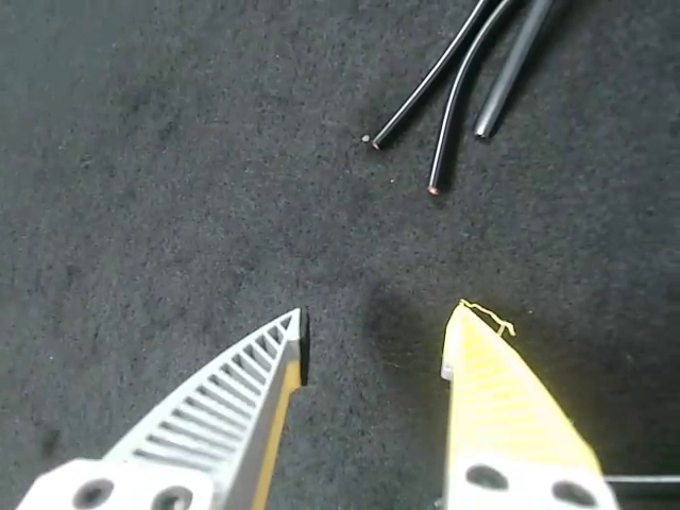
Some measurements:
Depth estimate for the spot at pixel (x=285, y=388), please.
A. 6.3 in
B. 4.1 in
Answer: B.
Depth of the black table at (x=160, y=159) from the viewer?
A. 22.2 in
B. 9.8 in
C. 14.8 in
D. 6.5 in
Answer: D.
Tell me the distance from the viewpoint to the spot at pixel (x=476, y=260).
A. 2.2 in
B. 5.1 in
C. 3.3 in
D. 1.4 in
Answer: B.
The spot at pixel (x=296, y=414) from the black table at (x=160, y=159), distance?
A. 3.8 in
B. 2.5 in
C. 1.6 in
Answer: A.
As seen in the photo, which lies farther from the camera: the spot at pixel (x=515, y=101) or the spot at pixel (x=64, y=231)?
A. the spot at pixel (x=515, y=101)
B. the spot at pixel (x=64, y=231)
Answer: B.
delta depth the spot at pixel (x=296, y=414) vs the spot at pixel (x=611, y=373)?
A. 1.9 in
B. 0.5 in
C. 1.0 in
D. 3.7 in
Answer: C.
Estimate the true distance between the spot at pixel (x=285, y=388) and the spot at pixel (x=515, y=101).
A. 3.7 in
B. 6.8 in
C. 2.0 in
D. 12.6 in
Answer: A.
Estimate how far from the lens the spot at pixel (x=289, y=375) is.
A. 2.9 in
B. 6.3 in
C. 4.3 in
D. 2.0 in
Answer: C.
